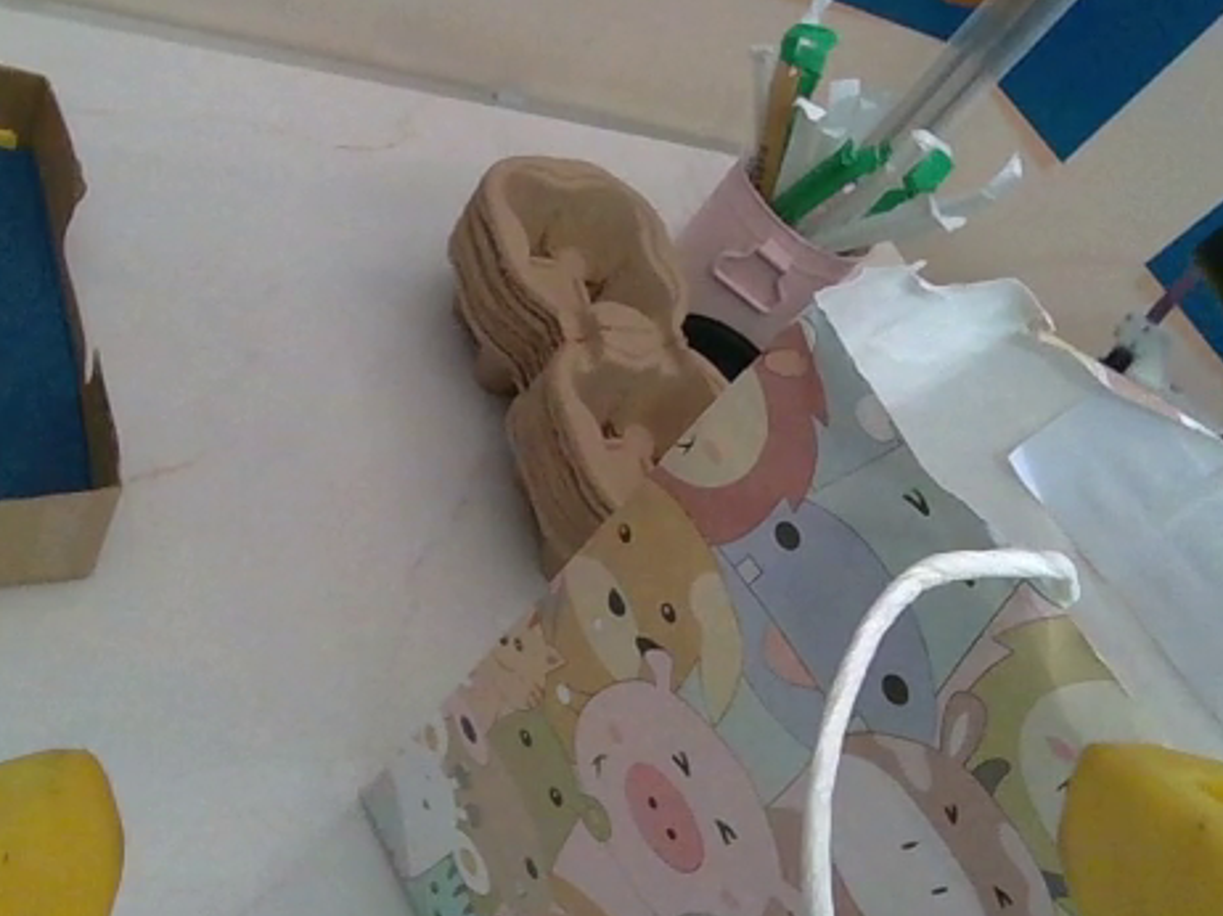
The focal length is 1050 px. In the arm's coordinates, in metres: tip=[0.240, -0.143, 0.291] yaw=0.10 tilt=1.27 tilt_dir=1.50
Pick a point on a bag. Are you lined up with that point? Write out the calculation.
Bag: at (782, 684)
Where the gripper would land, going straight down: below the picture
Error right in the picture ≈ 0.087 m
Error up in the picture ≈ 0.072 m
Picture right, in the arm's axes = (cos(yaw), sin(yaw)) = (cos(0.10), sin(0.10)) = (0.995, 0.100)
Picture up, in the arm's axes = (-sin(yaw), cos(yaw)) = (-0.100, 0.995)
Move = error right · picture right + error up · picture up = 0.087 · (0.995, 0.100) + 0.072 · (-0.100, 0.995) = (0.079, 0.080) m
New position = tip + move = (0.240, -0.143) + (0.079, 0.080) = (0.319, -0.063) m
Length of the move = √(0.079² + 0.080²) = 0.112 m
Lined up (within 0.02 m)? 0.112 ≥ 0.02, so no
